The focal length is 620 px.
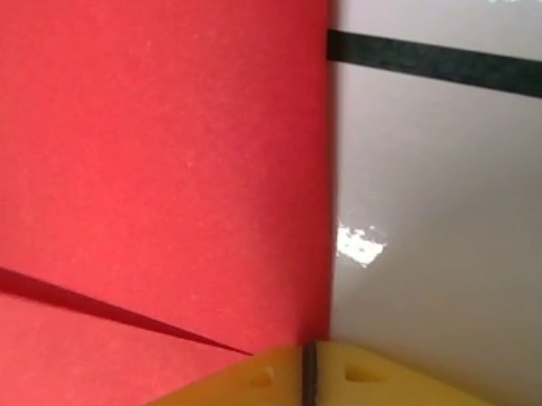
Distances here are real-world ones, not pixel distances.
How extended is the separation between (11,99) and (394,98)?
0.072 metres

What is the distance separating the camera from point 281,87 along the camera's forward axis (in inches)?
3.19

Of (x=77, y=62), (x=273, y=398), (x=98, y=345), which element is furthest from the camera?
(x=98, y=345)

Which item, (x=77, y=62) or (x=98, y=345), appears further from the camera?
(x=98, y=345)

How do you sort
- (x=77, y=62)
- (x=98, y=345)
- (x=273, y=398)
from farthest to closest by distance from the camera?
(x=98, y=345) → (x=77, y=62) → (x=273, y=398)

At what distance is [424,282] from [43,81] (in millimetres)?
71

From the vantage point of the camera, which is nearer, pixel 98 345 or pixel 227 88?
pixel 227 88

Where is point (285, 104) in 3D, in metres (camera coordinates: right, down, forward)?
(0.002, -0.013, 0.082)

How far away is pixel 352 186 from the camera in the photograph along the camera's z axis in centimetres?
8.4

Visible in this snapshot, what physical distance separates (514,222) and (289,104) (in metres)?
0.032

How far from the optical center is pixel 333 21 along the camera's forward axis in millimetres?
78

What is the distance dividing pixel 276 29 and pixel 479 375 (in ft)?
0.168

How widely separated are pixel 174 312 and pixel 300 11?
2.18 inches

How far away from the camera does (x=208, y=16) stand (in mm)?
82

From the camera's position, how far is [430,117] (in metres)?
0.074

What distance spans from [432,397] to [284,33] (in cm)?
4.7

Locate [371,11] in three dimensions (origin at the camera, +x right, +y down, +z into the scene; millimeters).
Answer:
(12, -24, 75)

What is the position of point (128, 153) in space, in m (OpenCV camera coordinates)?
(-0.022, -0.008, 0.099)

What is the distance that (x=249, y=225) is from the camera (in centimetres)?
9.1

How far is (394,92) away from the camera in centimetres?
7.6

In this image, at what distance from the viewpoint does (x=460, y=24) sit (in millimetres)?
68

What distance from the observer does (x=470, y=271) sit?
0.077m

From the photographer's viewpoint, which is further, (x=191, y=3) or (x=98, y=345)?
(x=98, y=345)
